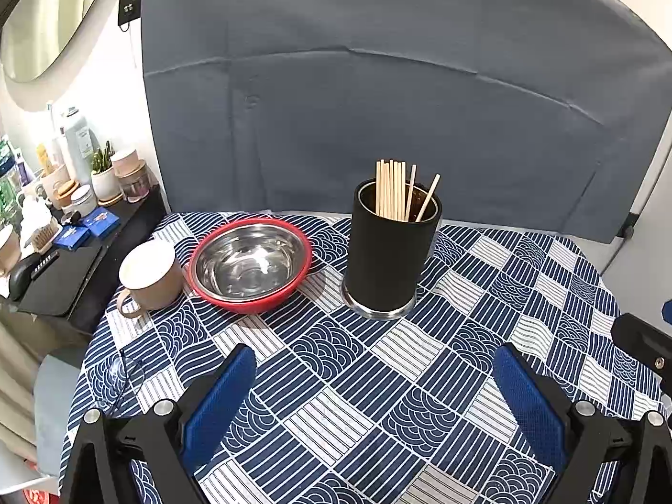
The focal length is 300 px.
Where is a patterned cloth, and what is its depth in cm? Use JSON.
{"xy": [375, 449], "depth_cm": 27.8}
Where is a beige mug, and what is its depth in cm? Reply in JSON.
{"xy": [149, 272], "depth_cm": 32.8}
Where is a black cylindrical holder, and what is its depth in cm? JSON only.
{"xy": [388, 252], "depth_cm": 34.0}
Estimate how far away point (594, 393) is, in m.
0.34
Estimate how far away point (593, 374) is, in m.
0.36
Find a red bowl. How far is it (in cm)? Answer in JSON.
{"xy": [250, 306], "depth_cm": 33.3}
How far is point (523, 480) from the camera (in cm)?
24.9
